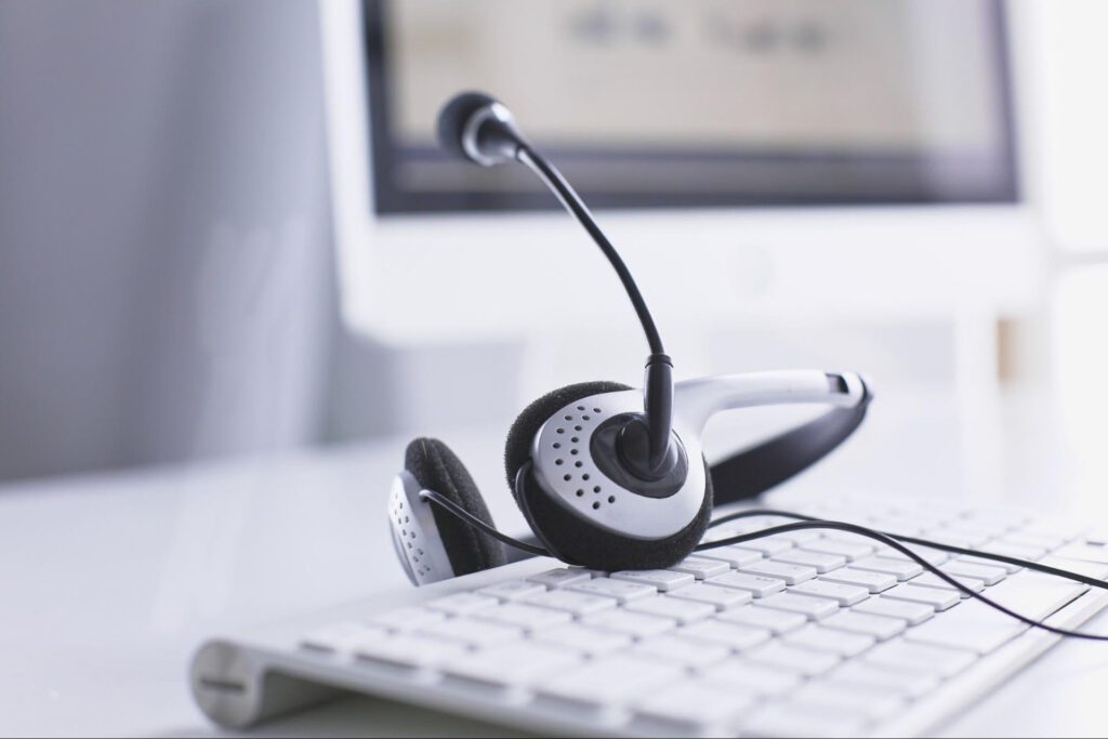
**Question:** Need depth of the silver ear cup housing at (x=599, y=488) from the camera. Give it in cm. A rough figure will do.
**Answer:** 45 centimetres.

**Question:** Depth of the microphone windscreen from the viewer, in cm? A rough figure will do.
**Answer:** 52 centimetres.

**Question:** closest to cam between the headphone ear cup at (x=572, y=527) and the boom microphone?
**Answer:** The headphone ear cup.

